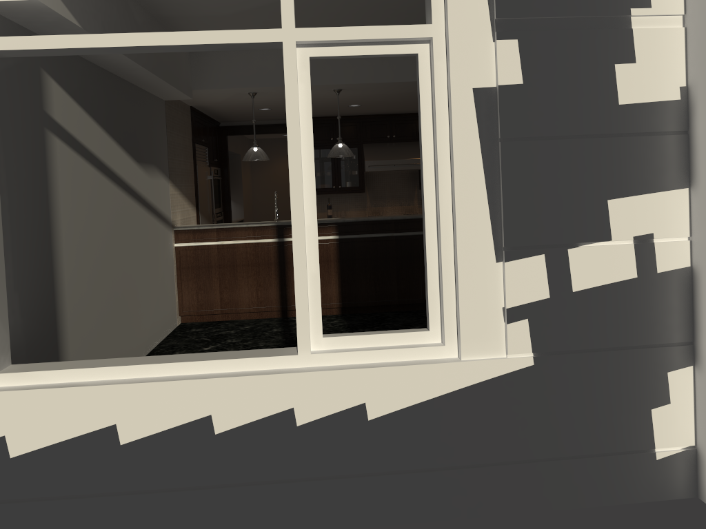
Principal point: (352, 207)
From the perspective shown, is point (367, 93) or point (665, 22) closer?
point (665, 22)

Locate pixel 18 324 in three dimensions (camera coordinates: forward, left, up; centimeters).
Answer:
(335, 184, -65)

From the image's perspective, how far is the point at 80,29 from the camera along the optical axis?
3.67 m

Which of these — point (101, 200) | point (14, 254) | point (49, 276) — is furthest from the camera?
point (101, 200)

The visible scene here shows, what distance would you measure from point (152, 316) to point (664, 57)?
4.81m

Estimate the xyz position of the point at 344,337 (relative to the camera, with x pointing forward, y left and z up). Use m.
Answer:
(3.09, 0.04, -0.66)

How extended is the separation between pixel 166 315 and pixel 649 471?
4718mm

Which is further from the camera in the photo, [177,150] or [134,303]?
[177,150]

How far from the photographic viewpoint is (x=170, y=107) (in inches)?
271

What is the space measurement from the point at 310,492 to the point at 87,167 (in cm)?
281

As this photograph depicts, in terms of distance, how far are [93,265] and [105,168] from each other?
2.65ft

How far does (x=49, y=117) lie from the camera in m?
3.85

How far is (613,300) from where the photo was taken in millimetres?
3043

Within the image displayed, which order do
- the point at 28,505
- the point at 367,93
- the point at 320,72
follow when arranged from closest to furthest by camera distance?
the point at 28,505
the point at 320,72
the point at 367,93

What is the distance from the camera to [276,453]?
9.64 feet

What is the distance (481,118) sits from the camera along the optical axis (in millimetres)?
2979

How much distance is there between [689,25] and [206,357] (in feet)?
9.55

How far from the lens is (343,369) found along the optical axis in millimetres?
2951

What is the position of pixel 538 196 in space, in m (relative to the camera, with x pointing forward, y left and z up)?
(2.99, -0.91, 0.05)

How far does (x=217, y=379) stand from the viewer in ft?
9.54

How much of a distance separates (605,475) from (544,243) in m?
1.23

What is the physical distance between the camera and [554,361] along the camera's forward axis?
303cm

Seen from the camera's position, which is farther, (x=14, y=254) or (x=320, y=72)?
(x=320, y=72)
